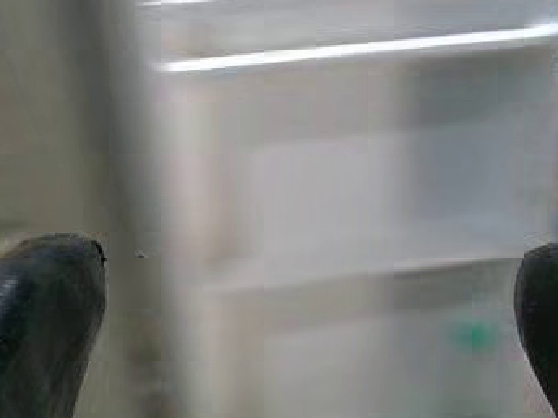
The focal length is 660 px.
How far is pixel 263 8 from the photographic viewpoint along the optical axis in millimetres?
510

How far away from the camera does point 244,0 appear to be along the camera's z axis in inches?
19.84

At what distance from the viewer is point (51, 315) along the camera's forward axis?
77 millimetres

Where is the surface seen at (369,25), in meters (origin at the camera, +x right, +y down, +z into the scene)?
(0.071, -0.147, 0.535)

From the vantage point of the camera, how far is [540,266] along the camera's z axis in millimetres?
100

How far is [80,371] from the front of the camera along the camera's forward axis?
3.68 inches

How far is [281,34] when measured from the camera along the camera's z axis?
0.52 meters

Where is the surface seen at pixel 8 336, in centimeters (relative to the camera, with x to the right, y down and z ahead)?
(-2.8, 1.3, 6.7)

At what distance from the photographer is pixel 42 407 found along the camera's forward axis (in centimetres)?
7.5

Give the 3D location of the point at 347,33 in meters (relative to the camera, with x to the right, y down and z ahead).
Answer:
(0.054, -0.140, 0.534)

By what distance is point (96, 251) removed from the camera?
0.341ft

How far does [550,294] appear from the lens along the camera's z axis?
0.09 meters
